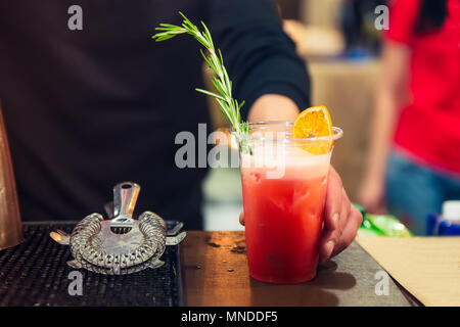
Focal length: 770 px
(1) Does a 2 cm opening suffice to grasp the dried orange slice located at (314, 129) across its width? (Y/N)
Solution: N.
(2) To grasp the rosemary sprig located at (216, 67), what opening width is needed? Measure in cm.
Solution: 3.0
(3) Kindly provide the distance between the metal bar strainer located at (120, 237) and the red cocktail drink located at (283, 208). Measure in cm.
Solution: 13.4
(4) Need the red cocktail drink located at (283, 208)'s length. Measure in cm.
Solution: 12.3
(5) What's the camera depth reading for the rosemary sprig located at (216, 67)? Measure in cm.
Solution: 62.0
